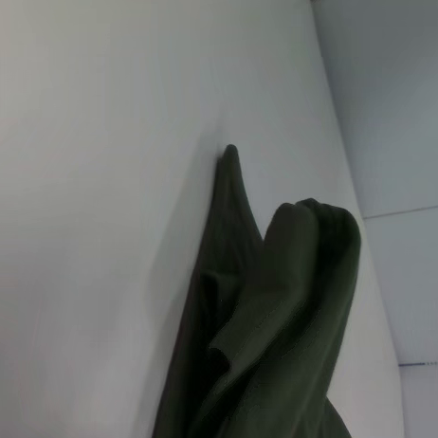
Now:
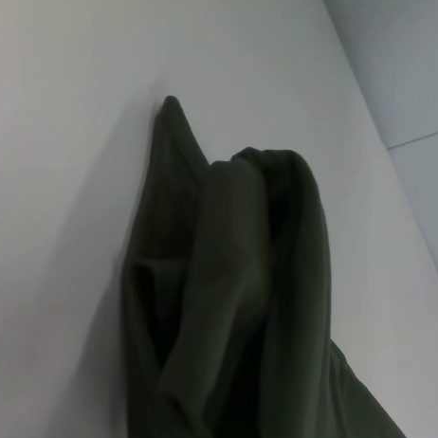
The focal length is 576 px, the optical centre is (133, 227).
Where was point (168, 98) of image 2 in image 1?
[229, 146]
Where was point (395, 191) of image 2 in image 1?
[365, 257]
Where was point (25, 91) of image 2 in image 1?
[146, 127]
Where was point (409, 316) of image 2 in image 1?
[366, 371]
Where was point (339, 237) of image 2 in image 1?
hidden
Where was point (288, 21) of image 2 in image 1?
[303, 92]
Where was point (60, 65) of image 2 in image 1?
[165, 110]
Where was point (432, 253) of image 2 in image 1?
[387, 320]
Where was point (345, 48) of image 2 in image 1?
[340, 122]
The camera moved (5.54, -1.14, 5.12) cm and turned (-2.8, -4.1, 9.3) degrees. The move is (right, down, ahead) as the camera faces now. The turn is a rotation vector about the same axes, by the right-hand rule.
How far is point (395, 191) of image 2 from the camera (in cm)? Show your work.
In image 1: (365, 257)
Lens distortion: small
Without the rotation = (365, 257) rotated by (2.8, 4.1, -9.3) degrees = (414, 187)
Parallax in x = 414 − 395 = 19 px
Pixels from centre = 414 − 133 = 281 px
Depth = (focal length × move right − pixels from centre × move ahead) / parallax = (576 × 5.54 − 281 × 5.12) / 19 = (3191.04 − 1438.72) / 19 = 1752.32 / 19 = 92.2 cm
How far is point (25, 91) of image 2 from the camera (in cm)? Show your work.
In image 1: (146, 127)
Lens distortion: small
Without the rotation = (146, 127) rotated by (2.8, 4.1, -9.3) degrees = (169, 93)
Parallax in x = 169 − 25 = 144 px
Pixels from centre = 169 − 133 = 36 px
Depth = (focal length × move right − pixels from centre × move ahead) / parallax = (576 × 5.54 − 36 × 5.12) / 144 = (3191.04 − 184.32) / 144 = 3006.72 / 144 = 20.9 cm
